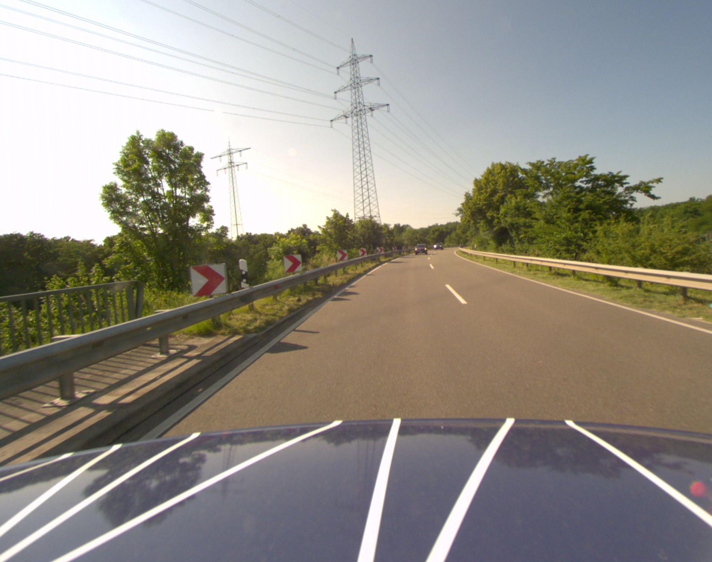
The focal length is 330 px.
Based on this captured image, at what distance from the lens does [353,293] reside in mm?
11759

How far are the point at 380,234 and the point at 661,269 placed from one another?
120 feet

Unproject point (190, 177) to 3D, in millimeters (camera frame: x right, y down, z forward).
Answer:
(-6708, -4346, 14615)

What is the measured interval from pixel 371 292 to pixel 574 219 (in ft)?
48.6

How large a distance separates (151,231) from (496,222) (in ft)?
88.2

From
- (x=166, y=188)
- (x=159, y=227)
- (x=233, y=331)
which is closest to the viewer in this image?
(x=233, y=331)

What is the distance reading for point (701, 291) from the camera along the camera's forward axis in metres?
5.54

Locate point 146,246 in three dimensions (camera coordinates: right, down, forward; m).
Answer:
(-7.97, -1.40, 14.19)

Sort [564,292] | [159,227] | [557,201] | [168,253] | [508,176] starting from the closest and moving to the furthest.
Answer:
[564,292]
[168,253]
[159,227]
[557,201]
[508,176]

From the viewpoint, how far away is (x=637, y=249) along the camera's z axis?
488 inches

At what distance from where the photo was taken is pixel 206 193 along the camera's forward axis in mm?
15596

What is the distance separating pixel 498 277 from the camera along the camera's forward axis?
13.9 metres

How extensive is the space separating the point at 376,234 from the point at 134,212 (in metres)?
34.0

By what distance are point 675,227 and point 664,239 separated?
1.58 m

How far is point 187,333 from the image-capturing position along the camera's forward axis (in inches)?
202

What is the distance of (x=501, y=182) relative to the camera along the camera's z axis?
29.2 m

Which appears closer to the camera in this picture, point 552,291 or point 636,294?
point 636,294

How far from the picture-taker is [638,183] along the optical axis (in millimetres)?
17897

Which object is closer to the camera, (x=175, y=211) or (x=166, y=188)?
(x=175, y=211)

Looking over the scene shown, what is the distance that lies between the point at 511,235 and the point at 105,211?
30.8m

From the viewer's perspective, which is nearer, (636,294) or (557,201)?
(636,294)

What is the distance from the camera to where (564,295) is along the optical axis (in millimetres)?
8861

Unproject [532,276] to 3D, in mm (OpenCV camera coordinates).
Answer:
(7307, -168, 12900)
